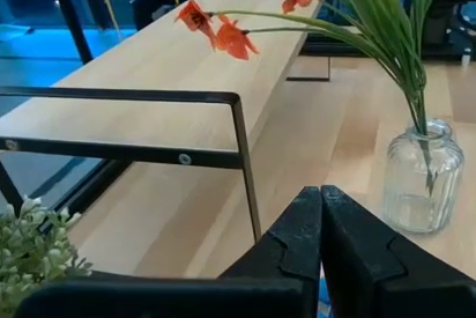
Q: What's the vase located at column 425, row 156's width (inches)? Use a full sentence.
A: In reality, the vase located at column 425, row 156 is 2.4 in wide.
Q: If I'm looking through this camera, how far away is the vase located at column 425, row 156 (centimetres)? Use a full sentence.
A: Relative to the camera, the vase located at column 425, row 156 sits at a depth of 30.3 cm.
